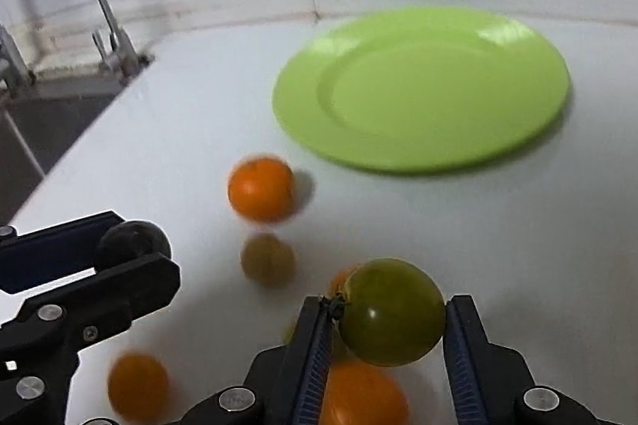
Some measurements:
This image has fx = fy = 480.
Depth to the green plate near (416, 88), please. Somewhere near 35.4 centimetres.
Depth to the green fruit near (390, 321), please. Somewhere near 10.9 centimetres.
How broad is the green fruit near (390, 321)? Maybe 2.4 centimetres.
